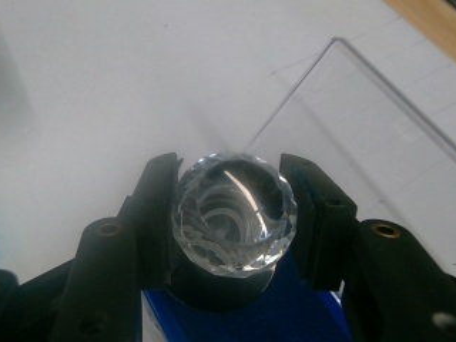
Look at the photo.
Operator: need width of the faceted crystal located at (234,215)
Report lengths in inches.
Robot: 1.3
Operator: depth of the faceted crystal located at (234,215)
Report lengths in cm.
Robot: 8.8
